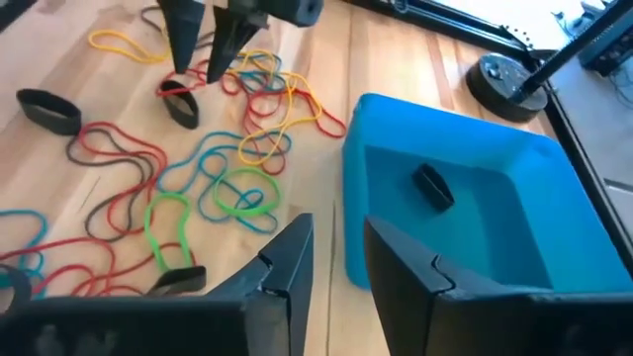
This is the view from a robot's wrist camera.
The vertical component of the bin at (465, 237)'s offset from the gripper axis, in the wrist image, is 5 inches down.
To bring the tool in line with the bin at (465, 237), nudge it right.
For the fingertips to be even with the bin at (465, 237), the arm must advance 8 inches.
